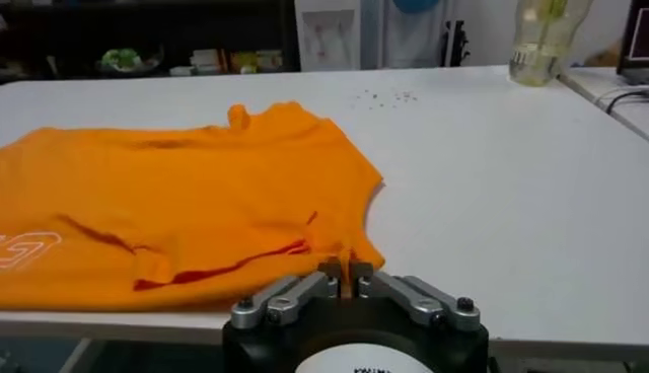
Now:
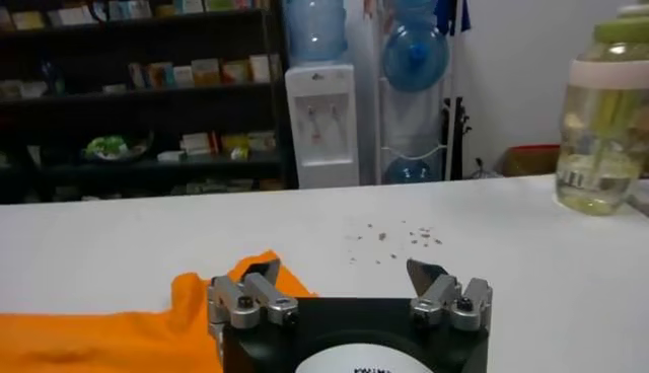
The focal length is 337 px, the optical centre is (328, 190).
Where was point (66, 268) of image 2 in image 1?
[142, 113]
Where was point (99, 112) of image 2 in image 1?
[110, 23]
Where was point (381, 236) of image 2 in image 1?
[374, 96]
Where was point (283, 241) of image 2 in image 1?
[302, 100]
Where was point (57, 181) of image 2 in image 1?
hidden
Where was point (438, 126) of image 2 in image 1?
[438, 49]
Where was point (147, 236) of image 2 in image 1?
[197, 98]
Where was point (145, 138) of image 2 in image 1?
[156, 52]
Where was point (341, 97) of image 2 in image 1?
[347, 14]
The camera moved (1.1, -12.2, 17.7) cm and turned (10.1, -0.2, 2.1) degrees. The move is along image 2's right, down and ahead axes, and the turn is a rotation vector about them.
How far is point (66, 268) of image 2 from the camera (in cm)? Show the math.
Same point in image 1: (142, 113)
Lens distortion: small
Without the rotation = (142, 113) rotated by (-10.1, 0.2, -2.1) degrees = (146, 180)
Shift in y = 180 - 268 = -88 px
Pixels from centre = 180 - 190 = -10 px
Depth = (focal length * move down - pixels from centre * move ahead) / shift = (337 * (-12.2) - (-10) * 17.7) / (-88) = (-4111.4 - (-177)) / (-88) = -3934.4 / (-88) = 44.7 cm
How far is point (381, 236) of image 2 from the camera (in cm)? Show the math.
Same point in image 1: (374, 96)
Lens distortion: small
Without the rotation = (374, 96) rotated by (-10.1, 0.2, -2.1) degrees = (371, 156)
Shift in y = 156 - 236 = -80 px
Pixels from centre = 156 - 190 = -34 px
Depth = (focal length * move down - pixels from centre * move ahead) / shift = (337 * (-12.2) - (-34) * 17.7) / (-80) = (-4111.4 - (-601.8)) / (-80) = -3509.6 / (-80) = 43.9 cm
